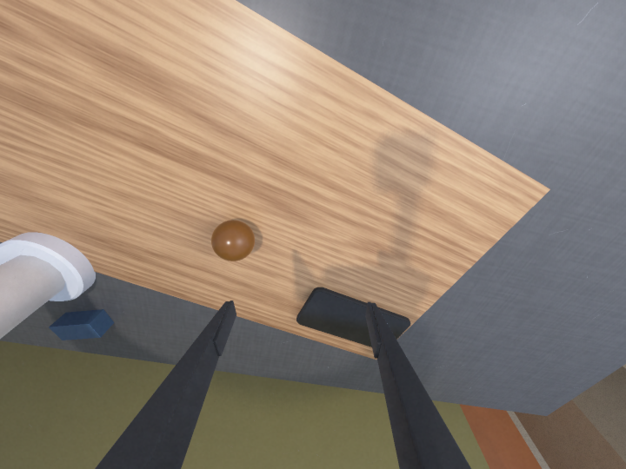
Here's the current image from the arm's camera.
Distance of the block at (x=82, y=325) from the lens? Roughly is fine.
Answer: roughly 12 in
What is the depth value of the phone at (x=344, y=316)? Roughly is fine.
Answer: roughly 13 in
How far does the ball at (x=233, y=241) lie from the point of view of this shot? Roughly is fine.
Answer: roughly 9 in
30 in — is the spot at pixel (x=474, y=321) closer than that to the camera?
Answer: yep
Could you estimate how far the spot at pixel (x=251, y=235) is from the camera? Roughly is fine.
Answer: roughly 9 in
